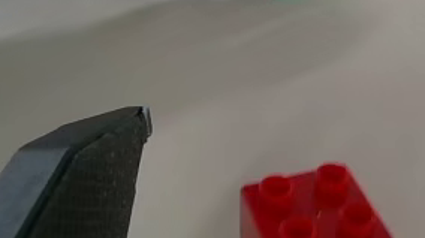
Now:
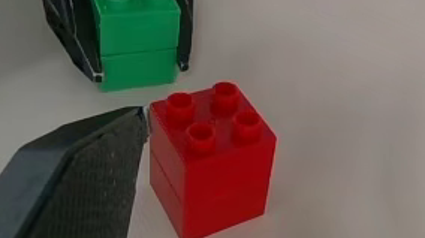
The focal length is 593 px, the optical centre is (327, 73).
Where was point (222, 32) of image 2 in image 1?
[337, 96]
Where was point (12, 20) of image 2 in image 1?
[118, 78]
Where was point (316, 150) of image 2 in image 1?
out of view
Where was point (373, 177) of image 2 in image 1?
out of view
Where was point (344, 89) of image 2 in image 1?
out of view
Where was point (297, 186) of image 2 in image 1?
out of view
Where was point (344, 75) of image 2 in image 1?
out of view
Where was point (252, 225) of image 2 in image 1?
out of view
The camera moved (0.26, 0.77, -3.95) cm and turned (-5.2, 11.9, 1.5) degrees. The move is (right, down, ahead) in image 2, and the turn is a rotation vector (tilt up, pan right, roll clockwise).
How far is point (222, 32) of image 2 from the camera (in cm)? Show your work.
In image 1: (337, 96)
Lens distortion: small
Corrected for the turn = (337, 96) rotated by (5.2, -11.9, -1.5) degrees = (212, 43)
Disparity in y = 43 - 32 = 11 px
Pixels from centre = 43 - 73 = -30 px
Depth = (focal length * move down - pixels from centre * move ahead) / disparity = (593 * 0.77 - (-30) * (-3.95)) / 11 = (456.61 - 118.5) / 11 = 338.11 / 11 = 30.7 cm
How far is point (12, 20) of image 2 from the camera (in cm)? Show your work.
In image 1: (118, 78)
Lens distortion: small
Corrected for the turn = (118, 78) rotated by (5.2, -11.9, -1.5) degrees = (-35, 29)
Disparity in x = -35 - 12 = -47 px
Pixels from centre = -35 - 327 = -362 px
Depth = (focal length * move right - pixels from centre * move ahead) / disparity = (593 * 0.26 - (-362) * (-3.95)) / (-47) = (154.18 - 1429.9) / (-47) = -1275.72 / (-47) = 27.1 cm
